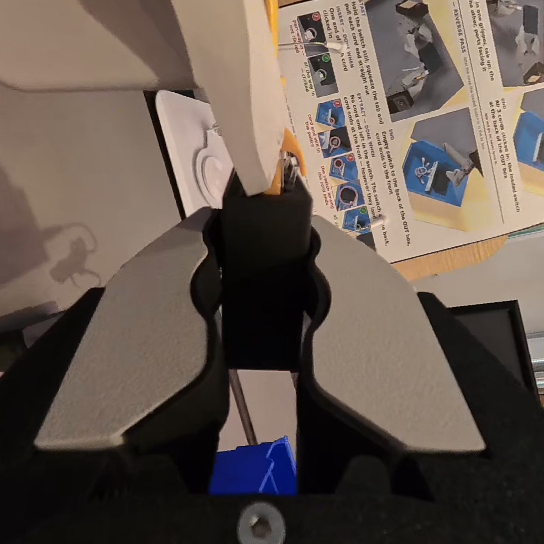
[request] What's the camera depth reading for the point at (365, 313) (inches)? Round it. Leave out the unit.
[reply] 3
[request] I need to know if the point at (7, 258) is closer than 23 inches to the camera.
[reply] yes
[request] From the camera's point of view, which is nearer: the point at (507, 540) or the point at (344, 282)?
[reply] point at (507, 540)
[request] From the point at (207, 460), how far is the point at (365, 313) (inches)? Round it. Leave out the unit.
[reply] 5
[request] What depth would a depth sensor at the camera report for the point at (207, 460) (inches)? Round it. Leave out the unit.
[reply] 7
